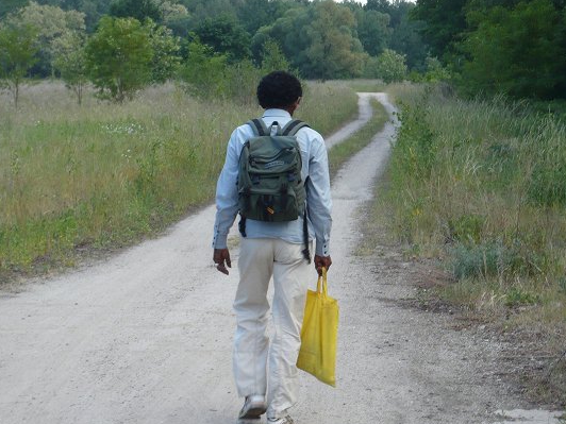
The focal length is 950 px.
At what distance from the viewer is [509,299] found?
8.53 m

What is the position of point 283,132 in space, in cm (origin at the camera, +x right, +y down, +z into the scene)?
(0, -44, 528)

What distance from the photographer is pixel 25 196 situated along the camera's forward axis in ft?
43.1

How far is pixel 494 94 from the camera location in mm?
30565

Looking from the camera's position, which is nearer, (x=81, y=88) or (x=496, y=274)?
(x=496, y=274)

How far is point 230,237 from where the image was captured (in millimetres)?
12874

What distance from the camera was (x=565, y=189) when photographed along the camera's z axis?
12.5 m

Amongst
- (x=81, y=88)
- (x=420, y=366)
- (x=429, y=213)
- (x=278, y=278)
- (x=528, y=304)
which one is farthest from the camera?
(x=81, y=88)

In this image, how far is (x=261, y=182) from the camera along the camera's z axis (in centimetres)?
511

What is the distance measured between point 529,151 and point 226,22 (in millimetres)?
46220

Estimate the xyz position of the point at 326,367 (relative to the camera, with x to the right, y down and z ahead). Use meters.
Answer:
(0.25, 0.89, 5.43)

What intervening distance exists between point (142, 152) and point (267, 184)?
13271 millimetres

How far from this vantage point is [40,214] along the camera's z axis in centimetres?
1268

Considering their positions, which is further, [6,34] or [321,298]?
[6,34]

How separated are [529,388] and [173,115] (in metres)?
18.6

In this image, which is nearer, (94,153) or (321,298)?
(321,298)

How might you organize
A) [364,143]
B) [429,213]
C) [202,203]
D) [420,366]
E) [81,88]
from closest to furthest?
[420,366] → [429,213] → [202,203] → [364,143] → [81,88]

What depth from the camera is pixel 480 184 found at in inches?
520

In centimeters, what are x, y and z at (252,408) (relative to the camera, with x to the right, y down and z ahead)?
(-17, 112, 539)

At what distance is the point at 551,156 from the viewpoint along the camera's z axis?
13.8 meters

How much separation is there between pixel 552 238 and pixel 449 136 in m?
7.36

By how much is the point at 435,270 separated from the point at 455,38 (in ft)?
116

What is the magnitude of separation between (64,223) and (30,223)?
427 millimetres
